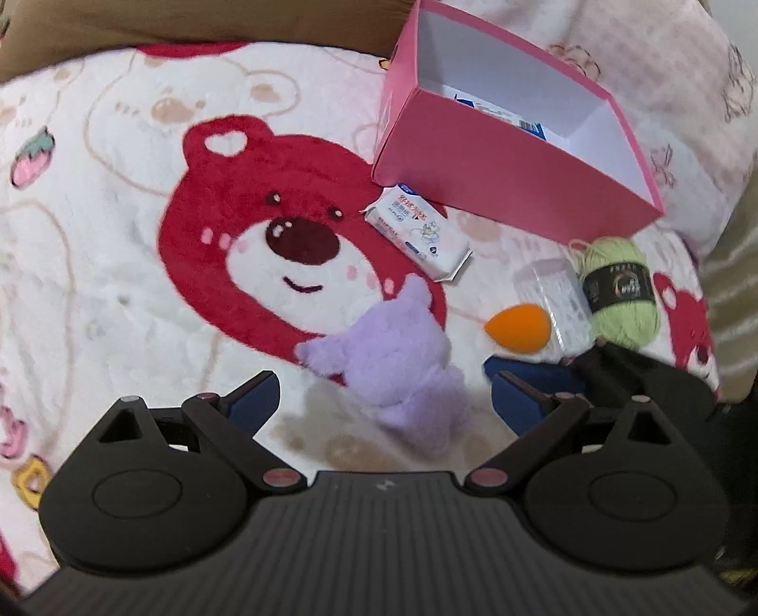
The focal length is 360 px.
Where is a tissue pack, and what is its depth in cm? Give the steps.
Location: (421, 232)
Edge pixels: (380, 196), (460, 268)
Apparent span = √((460 − 380)² + (268 − 196)²) = 108 px
Physical span ≈ 8.4 cm
Depth = focal length × physical span / apparent span = 360 × 8.4 / 108 = 28.0 cm
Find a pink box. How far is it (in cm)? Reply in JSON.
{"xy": [512, 175], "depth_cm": 26.1}
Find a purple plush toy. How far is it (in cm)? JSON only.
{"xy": [403, 370], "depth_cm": 20.0}
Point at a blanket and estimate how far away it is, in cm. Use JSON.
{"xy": [118, 236], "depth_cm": 20.3}
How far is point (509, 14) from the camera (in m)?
0.310
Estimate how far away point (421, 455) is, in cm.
20.5
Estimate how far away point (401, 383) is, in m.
0.199
